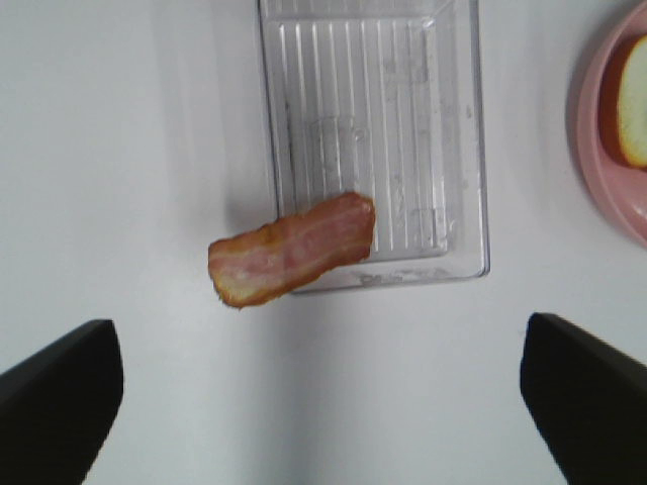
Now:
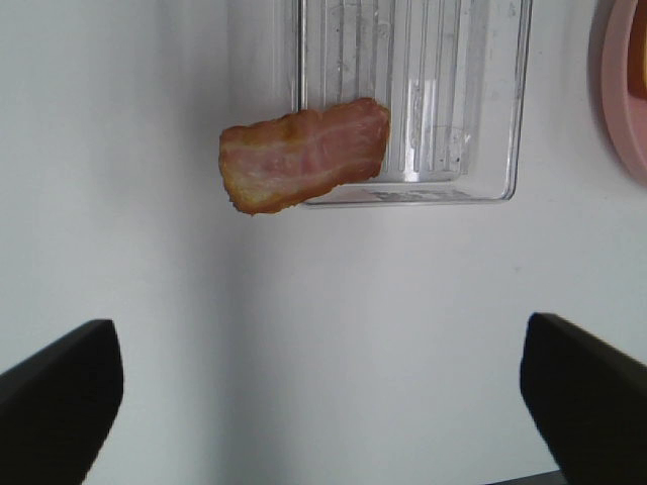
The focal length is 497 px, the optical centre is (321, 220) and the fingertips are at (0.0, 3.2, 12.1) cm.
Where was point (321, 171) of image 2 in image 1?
[307, 262]
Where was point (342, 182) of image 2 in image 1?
[332, 267]
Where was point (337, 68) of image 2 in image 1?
[321, 170]
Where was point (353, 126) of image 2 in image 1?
[337, 218]
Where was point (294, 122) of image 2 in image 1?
[273, 229]
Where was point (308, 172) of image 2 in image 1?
[292, 266]
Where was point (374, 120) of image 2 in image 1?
[358, 211]
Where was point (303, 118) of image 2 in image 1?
[282, 223]
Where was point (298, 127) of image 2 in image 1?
[277, 232]
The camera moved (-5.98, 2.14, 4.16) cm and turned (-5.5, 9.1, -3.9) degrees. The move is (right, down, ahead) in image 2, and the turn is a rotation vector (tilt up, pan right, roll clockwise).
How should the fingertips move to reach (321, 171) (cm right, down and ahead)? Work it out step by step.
Match in image 1: (307, 262)
Lens distortion: small
Corrected for the turn = (307, 262) rotated by (5.5, -9.1, 3.9) degrees = (226, 211)
Parallax in x = 226 - 321 = -95 px
Pixels from centre = 226 - 321 = -95 px
Depth = (focal length * move right - pixels from centre * move ahead) / parallax = (497 * (-5.98) - (-95) * 4.16) / (-95) = (-2972.06 - (-395.2)) / (-95) = -2576.86 / (-95) = 27.1 cm
Right of the camera = (x - centre x) * depth / focal length = (321 - 321) * 27.1 / 497 = 0.0 cm
Down from the camera = (y - centre y) * depth / focal length = (171 - 220) * 27.1 / 497 = -2.7 cm
From the fingertips = (right, down, depth) - fingertips = (0.0, -2.7, 27.1) - (0.0, 3.2, 12.1) = (0.0, -5.9, 15.0) cm
Would closing now pinch that exact spot? no
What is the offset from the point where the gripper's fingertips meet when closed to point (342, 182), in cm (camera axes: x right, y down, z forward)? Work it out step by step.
Match in image 1: (332, 267)
Lens distortion: small
Corrected for the turn = (332, 267) rotated by (5.5, -9.1, 3.9) degrees = (251, 217)
Parallax in x = 251 - 342 = -91 px
Pixels from centre = 251 - 321 = -70 px
Depth = (focal length * move right - pixels from centre * move ahead) / parallax = (497 * (-5.98) - (-70) * 4.16) / (-91) = (-2972.06 - (-291.2)) / (-91) = -2680.86 / (-91) = 29.5 cm
Right of the camera = (x - centre x) * depth / focal length = (342 - 321) * 29.5 / 497 = 1.2 cm
Down from the camera = (y - centre y) * depth / focal length = (182 - 220) * 29.5 / 497 = -2.3 cm
From the fingertips = (right, down, depth) - fingertips = (1.2, -2.3, 29.5) - (0.0, 3.2, 12.1) = (1.2, -5.5, 17.4) cm
Would closing now pinch that exact spot? no
